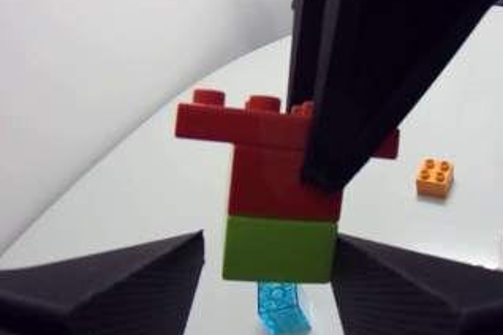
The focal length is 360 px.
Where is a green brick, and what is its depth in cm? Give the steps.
Location: (280, 250)
Opposite edges: (225, 247), (333, 254)
Size in pixels = √((333 − 225)² + (254 − 247)²) = 108 px
Physical size ≈ 3.0 cm
Distance from the camera = focal length × physical size ÷ size in pixels = 360 × 3.0 ÷ 108 = 10.0 cm
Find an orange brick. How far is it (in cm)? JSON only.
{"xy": [434, 174], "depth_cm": 31.7}
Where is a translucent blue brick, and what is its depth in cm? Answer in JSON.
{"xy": [280, 312], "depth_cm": 24.2}
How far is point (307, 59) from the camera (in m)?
0.13
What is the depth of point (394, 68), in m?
0.09
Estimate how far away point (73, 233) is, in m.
0.49
